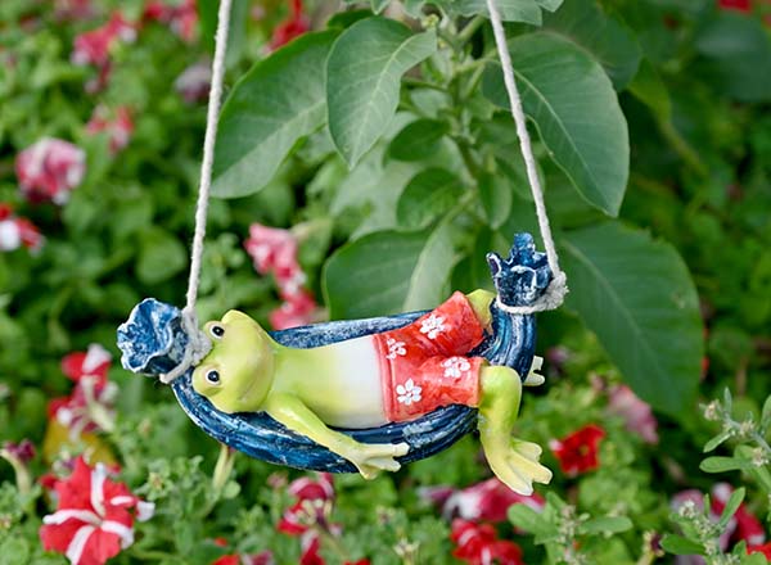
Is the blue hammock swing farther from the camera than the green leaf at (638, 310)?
Nope.
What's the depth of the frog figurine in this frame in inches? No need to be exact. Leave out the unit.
23
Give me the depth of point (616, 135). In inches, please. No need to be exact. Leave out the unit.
27
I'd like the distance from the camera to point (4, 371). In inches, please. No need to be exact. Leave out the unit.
38
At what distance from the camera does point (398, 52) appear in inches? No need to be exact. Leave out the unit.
26
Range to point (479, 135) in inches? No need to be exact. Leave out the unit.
30
